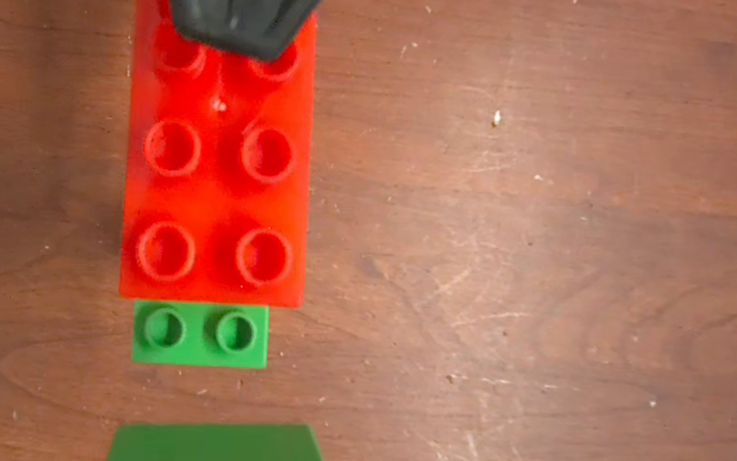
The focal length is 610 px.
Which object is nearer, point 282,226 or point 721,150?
point 282,226

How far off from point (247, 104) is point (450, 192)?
0.167 meters

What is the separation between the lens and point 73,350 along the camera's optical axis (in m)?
0.219

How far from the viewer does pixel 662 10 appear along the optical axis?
0.290 m

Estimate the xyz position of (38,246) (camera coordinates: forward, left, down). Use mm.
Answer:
(216, 128, 7)

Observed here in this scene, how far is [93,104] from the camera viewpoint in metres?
0.223

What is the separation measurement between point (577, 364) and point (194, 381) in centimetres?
15.5

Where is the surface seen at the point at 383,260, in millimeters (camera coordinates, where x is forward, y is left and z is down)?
(255, -3, 11)

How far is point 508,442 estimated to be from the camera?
269 millimetres

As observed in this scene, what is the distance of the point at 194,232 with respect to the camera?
0.102 metres

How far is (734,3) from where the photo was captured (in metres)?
0.299

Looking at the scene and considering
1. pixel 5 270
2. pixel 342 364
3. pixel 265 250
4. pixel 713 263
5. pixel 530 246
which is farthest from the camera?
pixel 713 263

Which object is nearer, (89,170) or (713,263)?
(89,170)

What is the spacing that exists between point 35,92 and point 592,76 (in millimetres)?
227

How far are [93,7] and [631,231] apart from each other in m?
0.234

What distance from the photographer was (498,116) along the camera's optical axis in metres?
0.269

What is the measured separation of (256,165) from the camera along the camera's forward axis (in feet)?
0.342

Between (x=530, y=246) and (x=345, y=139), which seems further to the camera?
(x=530, y=246)

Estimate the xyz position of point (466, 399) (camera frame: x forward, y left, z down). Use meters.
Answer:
(0.264, -0.035, 0.063)

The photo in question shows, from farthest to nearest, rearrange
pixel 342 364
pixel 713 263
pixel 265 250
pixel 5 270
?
pixel 713 263
pixel 342 364
pixel 5 270
pixel 265 250

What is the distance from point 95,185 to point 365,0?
12.9 cm

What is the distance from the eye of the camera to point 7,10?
213mm
